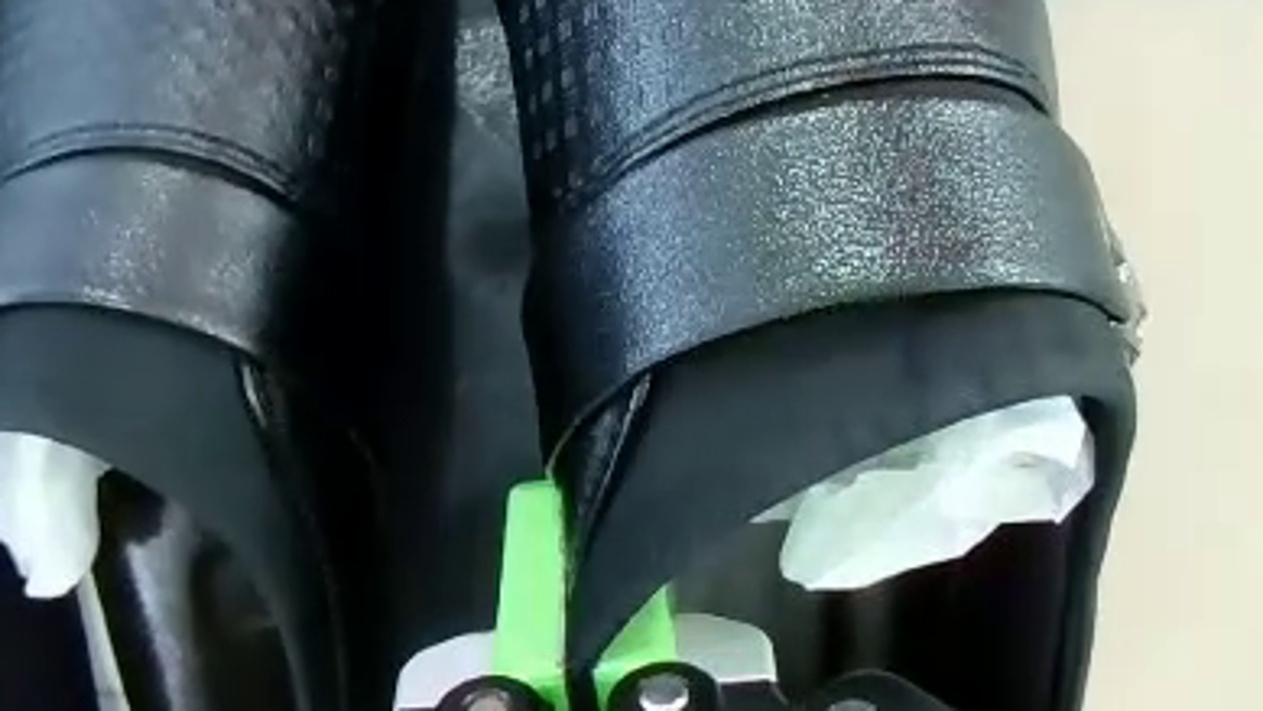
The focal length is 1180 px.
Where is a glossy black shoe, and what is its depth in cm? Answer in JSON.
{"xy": [813, 196], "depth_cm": 11.0}
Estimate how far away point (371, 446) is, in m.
0.167
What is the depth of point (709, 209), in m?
0.112
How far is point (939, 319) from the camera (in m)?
0.106
